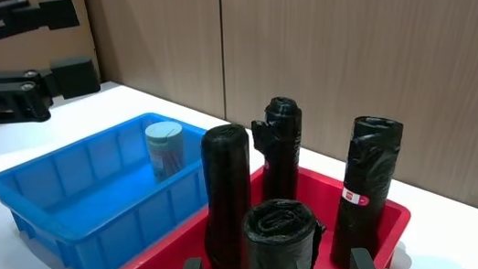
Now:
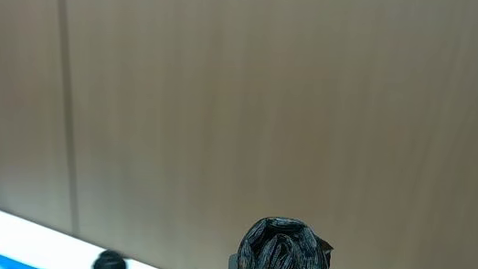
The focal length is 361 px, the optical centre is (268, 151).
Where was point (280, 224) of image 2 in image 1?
moved
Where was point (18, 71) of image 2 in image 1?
out of view
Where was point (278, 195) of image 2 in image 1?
[451, 57]
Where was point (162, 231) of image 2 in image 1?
[310, 108]
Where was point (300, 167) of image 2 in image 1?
out of view
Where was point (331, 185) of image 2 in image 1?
out of view
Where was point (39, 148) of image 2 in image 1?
[192, 31]
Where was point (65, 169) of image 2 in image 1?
[216, 50]
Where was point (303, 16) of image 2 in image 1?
out of view
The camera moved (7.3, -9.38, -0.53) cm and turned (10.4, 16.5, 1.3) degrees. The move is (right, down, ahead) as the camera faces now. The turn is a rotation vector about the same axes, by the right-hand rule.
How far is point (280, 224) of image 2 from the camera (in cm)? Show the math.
Same point in image 1: it moved, so can't triangulate
Estimated depth: about 14.4 cm
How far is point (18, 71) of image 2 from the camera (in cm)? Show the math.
Same point in image 1: out of view, so can't triangulate
Estimated depth: about 60.2 cm
